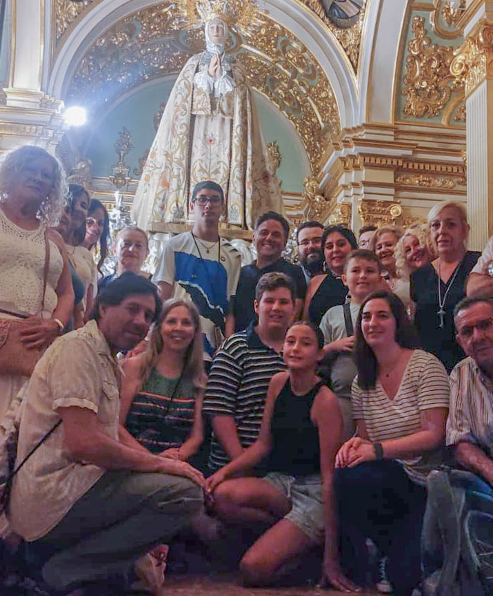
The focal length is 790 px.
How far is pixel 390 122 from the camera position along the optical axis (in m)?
12.0

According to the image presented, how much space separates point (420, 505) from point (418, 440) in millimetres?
244

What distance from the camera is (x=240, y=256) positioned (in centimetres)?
465

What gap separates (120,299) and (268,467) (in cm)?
115

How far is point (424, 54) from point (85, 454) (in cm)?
1089

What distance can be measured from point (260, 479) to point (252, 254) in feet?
10.5

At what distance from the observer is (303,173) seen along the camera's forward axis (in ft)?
47.8

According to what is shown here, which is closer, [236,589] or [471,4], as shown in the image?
[236,589]

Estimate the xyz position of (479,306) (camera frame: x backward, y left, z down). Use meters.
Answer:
(-2.95, -0.87, 0.03)

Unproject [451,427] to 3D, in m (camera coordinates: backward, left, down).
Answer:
(-2.93, -0.76, 0.48)

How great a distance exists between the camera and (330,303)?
423 cm

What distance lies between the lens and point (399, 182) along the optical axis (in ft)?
39.4

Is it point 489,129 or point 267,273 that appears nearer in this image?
point 267,273

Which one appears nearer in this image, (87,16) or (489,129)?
(489,129)

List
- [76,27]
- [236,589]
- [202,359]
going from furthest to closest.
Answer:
[76,27]
[202,359]
[236,589]

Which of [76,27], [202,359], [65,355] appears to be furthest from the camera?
[76,27]

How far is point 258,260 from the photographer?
173 inches

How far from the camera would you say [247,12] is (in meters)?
10.4

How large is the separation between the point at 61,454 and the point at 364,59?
10.7 m

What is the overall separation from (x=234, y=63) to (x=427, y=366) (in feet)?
16.6

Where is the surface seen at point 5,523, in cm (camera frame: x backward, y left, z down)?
(-275, 84, 78)

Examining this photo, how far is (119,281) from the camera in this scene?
8.66ft

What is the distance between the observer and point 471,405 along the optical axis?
2.91 meters
